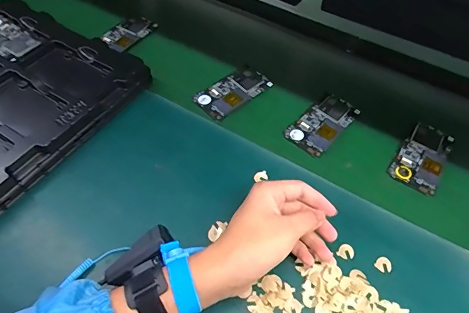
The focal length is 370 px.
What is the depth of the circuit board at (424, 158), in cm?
53.7
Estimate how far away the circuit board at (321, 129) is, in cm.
56.6
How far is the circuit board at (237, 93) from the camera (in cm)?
59.8
